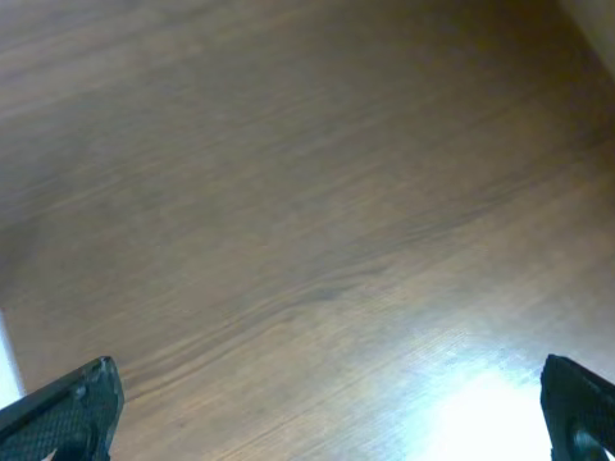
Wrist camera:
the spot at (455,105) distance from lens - 44.2 centimetres.
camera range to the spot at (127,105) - 39.3 centimetres.
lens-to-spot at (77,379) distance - 8.2 centimetres.
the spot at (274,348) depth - 35.6 centimetres.
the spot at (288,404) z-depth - 34.6 centimetres.
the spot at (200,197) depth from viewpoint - 38.0 centimetres.
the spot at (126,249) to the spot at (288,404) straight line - 19.0 centimetres.
